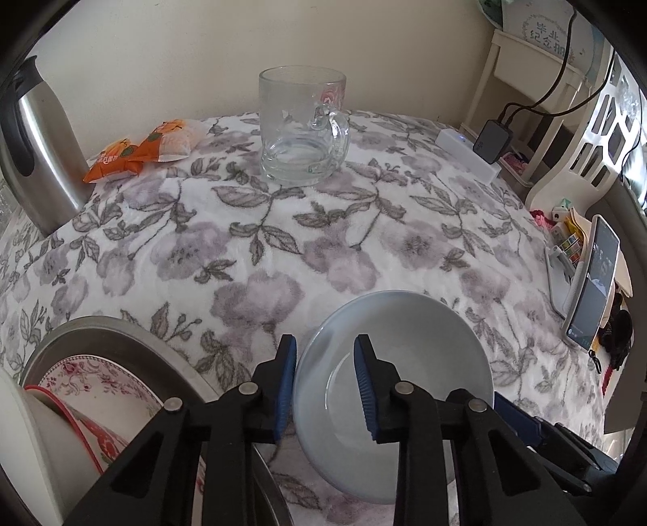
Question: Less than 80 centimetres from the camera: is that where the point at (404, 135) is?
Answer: yes

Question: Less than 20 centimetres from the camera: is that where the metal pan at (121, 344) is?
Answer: yes

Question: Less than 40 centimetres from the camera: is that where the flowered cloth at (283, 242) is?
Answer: yes

